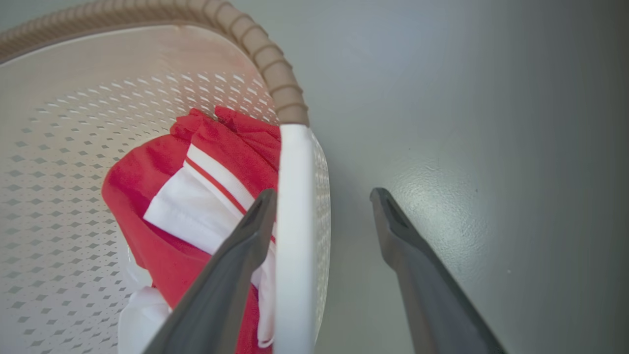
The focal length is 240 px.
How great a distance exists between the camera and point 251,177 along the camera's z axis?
15.7cm

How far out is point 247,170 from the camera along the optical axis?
0.521 feet
